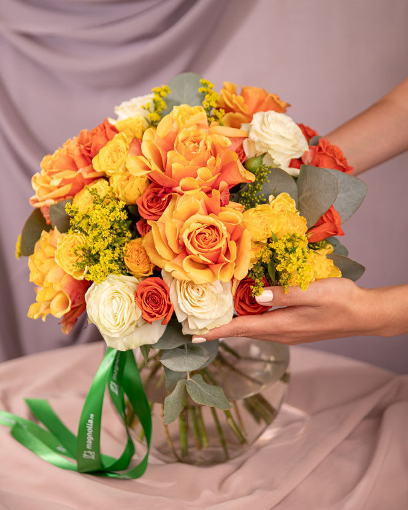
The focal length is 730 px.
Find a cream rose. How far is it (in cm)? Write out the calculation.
Position in the image: (120, 313)
Endpoints: (94, 283), (143, 344)
Size in the image = sqrt((143 - 94)^2 + (344 - 283)^2) = 78 px
Real size ≈ 7.5 cm
Depth = focal length * real size / size in the image = 730 * 7.5 / 78 = 70.2 cm
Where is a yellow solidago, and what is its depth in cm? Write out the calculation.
Position in the image: (101, 236)
Endpoints: (95, 189), (102, 279)
Size in the image = sqrt((102 - 95)^2 + (279 - 189)^2) = 90 px
Real size ≈ 8.6 cm
Depth = focal length * real size / size in the image = 730 * 8.6 / 90 = 69.8 cm
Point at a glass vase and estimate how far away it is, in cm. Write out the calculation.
Position in the image: (213, 422)
Endpoints: (151, 448), (288, 357)
Size in the image = sqrt((288 - 151)^2 + (448 - 357)^2) = 164 px
Real size ≈ 19.2 cm
Depth = focal length * real size / size in the image = 730 * 19.2 / 164 = 85.5 cm
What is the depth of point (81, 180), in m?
0.76
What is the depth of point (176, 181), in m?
0.68
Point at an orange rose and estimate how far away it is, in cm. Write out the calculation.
Position in the image: (190, 154)
Endpoints: (129, 156), (254, 175)
Size in the image = sqrt((254 - 129)^2 + (175 - 156)^2) = 126 px
Real size ≈ 12.0 cm
Depth = focal length * real size / size in the image = 730 * 12.0 / 126 = 69.5 cm
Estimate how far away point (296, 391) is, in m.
1.02
